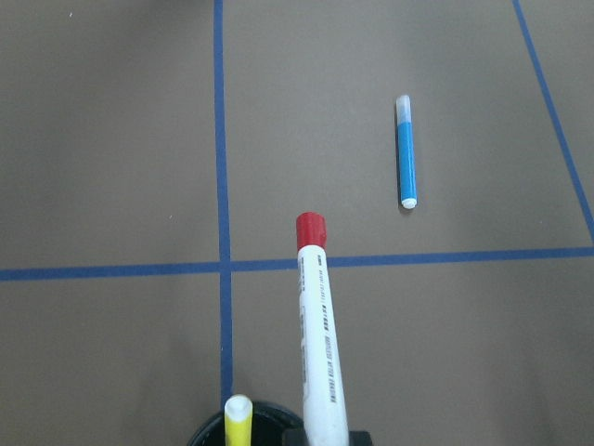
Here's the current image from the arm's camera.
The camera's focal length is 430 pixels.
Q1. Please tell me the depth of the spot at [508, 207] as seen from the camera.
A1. 46.3 centimeters

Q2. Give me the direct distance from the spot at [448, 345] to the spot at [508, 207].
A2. 16.9 centimeters

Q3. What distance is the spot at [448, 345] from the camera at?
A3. 39.7 centimeters

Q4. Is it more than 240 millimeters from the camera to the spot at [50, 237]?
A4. yes

